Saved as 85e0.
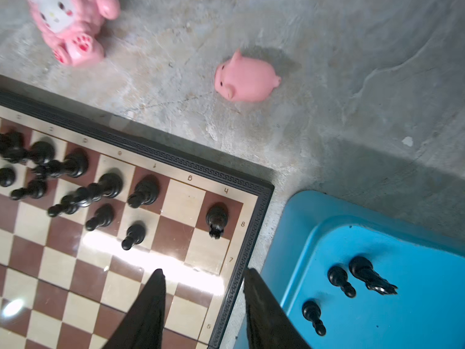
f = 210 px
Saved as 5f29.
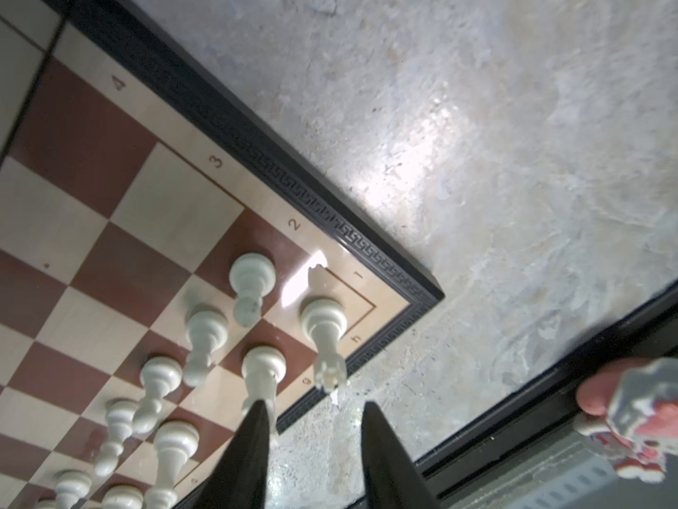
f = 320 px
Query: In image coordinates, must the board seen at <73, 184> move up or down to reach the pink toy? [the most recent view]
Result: down
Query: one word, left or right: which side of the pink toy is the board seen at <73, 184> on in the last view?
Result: left
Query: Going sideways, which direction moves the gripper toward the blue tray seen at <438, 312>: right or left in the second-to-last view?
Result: right
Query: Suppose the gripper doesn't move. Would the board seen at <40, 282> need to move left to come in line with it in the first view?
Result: no
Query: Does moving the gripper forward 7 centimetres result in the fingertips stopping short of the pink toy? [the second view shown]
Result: no
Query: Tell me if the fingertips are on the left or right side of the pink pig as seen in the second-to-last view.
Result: left
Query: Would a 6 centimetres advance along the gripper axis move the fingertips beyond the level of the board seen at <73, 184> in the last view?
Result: yes
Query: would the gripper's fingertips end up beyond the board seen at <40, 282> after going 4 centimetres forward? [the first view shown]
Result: no
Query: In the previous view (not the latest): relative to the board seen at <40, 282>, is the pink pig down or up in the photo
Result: up
